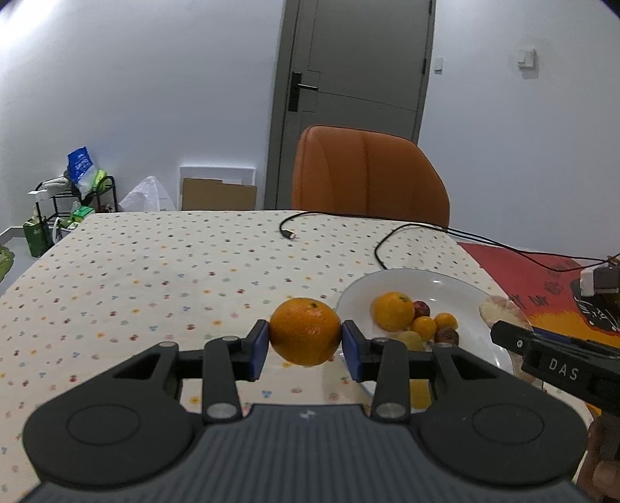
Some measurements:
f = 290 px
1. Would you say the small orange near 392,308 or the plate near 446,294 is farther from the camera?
Looks like the plate.
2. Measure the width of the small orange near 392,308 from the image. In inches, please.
Best guess: 1.6 in.
